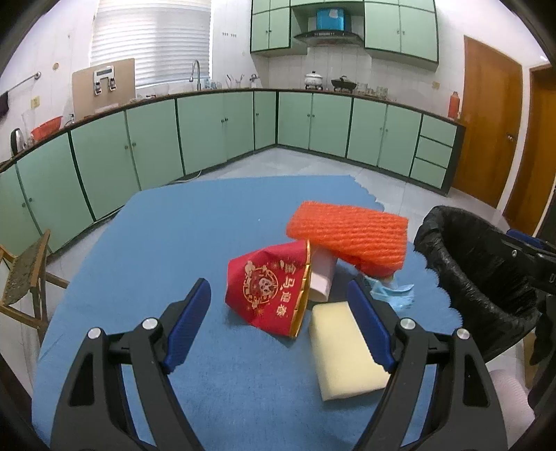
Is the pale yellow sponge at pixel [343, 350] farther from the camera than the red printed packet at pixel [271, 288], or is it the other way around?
red printed packet

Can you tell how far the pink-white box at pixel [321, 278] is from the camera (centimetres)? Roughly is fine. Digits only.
22

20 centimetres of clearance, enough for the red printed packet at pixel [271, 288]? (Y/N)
Y.

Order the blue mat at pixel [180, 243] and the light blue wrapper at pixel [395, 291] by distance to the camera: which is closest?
light blue wrapper

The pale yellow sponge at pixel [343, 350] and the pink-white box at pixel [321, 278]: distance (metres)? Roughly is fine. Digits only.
0.09

